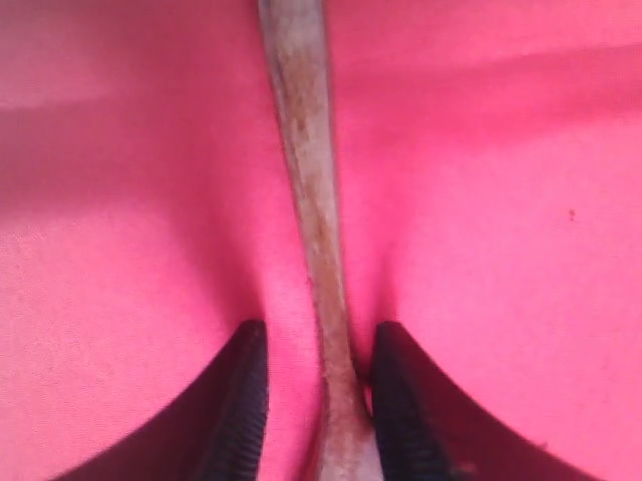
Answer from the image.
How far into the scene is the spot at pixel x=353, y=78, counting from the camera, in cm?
Its depth is about 11.0 cm.
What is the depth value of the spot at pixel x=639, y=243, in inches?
Looks like 4.8 in.
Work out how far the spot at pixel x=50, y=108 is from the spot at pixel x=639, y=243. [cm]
Estimated: 14.0 cm.
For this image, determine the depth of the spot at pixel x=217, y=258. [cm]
11.6 cm from the camera.
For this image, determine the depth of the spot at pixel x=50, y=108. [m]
0.108 m, roughly.
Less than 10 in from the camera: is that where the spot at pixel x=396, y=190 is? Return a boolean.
True
